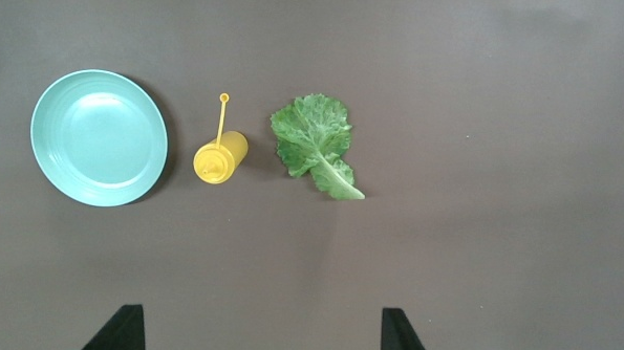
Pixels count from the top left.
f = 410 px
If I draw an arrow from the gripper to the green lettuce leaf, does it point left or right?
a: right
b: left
a
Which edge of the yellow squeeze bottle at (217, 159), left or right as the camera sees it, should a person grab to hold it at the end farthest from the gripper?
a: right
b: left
b
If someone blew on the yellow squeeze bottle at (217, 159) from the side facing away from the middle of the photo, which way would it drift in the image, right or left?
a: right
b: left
a
